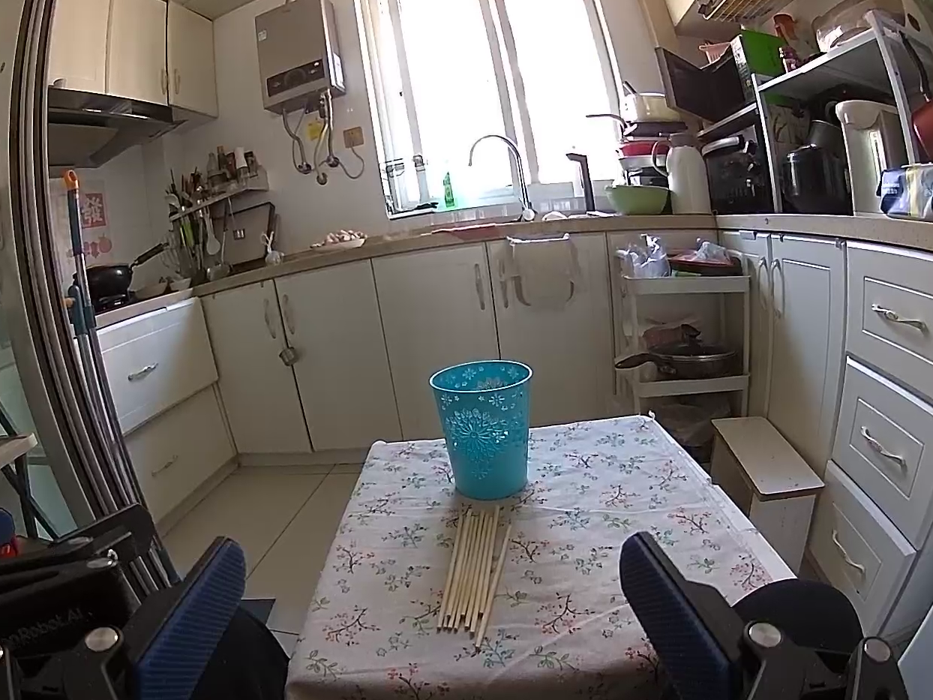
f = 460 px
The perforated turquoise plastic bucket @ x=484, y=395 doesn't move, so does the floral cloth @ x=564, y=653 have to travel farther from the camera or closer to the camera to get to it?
Farther
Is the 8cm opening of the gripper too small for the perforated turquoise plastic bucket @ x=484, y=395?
Yes
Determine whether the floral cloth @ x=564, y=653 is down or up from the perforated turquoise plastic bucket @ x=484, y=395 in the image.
Down
